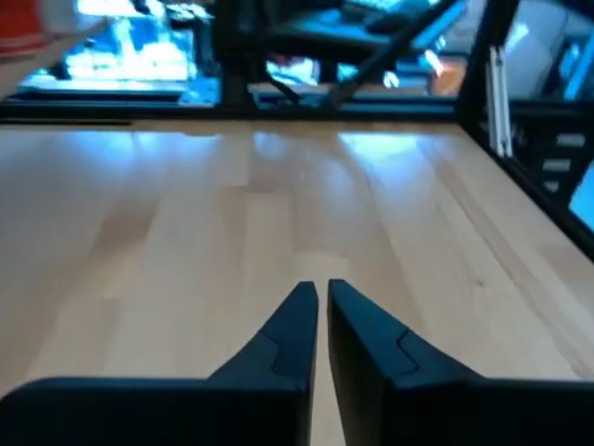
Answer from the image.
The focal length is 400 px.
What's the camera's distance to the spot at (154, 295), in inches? 13 inches.
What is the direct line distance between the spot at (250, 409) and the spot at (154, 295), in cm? 31 centimeters.
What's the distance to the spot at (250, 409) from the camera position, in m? 0.03 meters.
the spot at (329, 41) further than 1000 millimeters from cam No.
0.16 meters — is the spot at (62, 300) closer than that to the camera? No.
